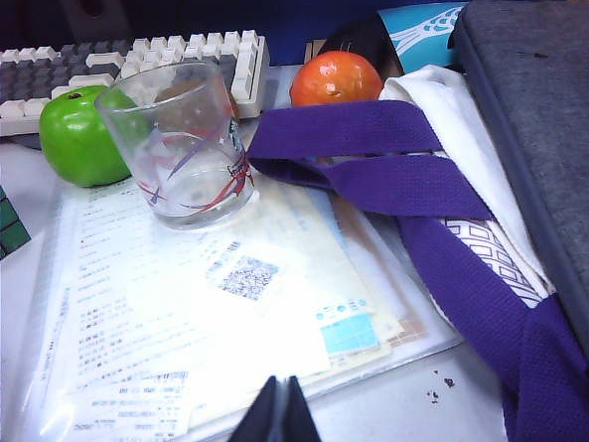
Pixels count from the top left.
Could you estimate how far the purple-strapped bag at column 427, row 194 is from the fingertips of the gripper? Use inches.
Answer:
6.4
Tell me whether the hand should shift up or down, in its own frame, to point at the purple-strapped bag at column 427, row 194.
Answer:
down
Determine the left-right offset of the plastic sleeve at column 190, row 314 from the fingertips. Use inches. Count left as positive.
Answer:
2.7
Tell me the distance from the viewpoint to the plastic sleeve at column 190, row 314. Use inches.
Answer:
9.9
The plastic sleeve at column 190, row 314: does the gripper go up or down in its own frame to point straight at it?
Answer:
down
